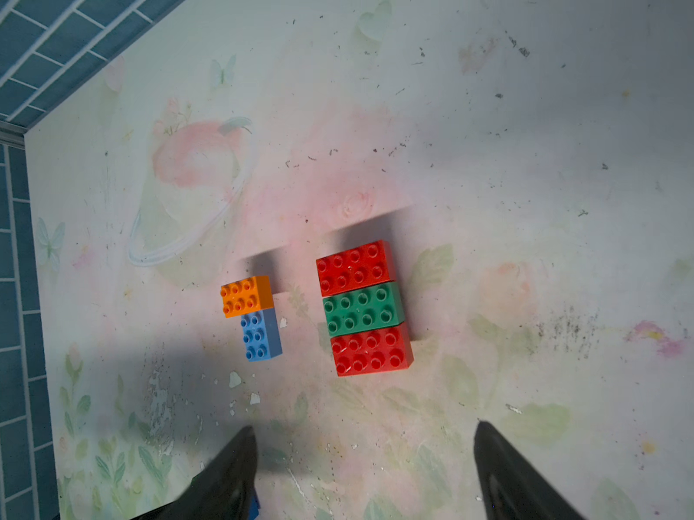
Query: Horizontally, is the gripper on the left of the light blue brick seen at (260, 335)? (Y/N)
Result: N
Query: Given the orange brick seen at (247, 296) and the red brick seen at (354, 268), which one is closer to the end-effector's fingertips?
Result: red brick
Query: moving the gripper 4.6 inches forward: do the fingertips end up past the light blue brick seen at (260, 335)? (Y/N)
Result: N
